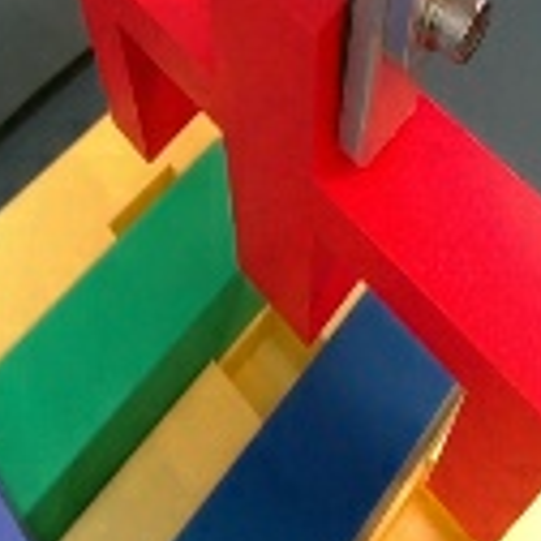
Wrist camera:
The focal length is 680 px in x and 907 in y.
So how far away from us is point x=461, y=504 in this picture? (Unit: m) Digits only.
0.171
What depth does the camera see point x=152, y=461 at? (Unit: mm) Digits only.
232
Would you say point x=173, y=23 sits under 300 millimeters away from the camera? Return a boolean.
True
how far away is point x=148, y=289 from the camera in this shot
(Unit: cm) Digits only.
22.8
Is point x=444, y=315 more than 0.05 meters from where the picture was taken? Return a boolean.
True
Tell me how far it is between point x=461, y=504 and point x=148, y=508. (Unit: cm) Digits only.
10.5
